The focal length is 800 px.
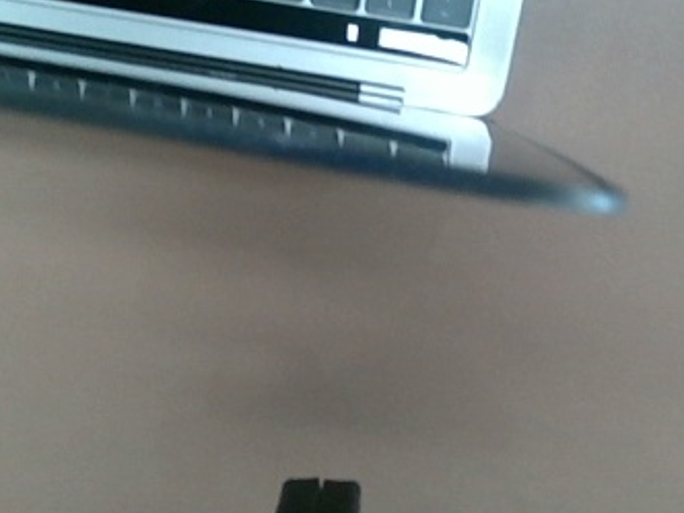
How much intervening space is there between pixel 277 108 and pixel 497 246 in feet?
0.31

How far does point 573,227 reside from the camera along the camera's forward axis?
11.17 inches

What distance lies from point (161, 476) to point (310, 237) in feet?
0.41

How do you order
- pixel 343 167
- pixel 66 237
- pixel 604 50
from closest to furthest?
pixel 604 50, pixel 343 167, pixel 66 237

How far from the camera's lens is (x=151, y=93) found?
28.4 cm

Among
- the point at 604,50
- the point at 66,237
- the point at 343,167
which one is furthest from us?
the point at 66,237

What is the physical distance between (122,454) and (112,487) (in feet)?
0.06

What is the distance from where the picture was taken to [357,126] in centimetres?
27.7

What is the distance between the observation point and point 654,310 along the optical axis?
289 millimetres

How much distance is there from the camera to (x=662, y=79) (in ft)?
0.87

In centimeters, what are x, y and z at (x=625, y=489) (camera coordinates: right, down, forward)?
(11.2, 9.2, 31.1)

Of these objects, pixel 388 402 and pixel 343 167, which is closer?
pixel 343 167

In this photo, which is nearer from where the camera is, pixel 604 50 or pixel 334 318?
pixel 604 50

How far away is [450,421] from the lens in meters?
0.31

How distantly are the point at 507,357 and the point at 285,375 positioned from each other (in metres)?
0.09

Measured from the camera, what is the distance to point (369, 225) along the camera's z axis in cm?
29.4

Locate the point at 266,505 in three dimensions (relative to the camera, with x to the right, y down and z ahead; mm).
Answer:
(-31, 104, 335)

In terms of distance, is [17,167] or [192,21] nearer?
[192,21]

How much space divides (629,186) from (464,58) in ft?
0.24

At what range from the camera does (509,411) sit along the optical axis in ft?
1.01

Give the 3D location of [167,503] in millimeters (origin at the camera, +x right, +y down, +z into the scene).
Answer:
(-73, 104, 340)

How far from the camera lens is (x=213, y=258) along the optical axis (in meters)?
0.30

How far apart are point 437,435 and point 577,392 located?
57 millimetres
